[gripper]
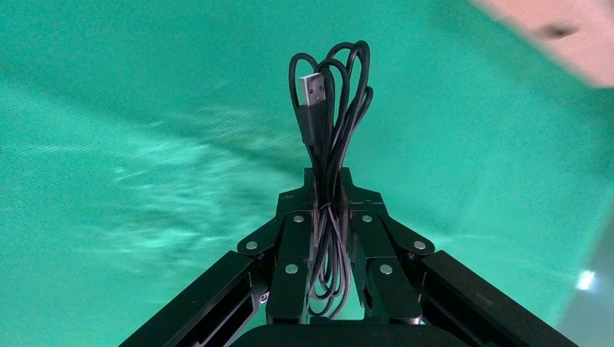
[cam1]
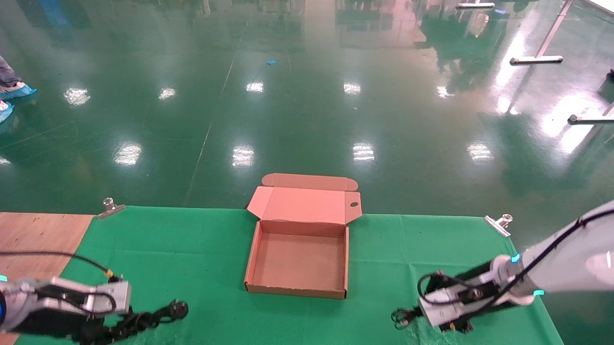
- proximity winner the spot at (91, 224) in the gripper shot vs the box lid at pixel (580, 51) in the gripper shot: The spot at (91, 224) in the gripper shot.
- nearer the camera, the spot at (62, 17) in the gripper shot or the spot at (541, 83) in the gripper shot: The spot at (62, 17) in the gripper shot.
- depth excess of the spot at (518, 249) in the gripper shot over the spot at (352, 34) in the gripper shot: 3.1in.
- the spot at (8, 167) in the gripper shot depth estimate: 6.7in.
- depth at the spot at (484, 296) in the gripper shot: 3.2in.
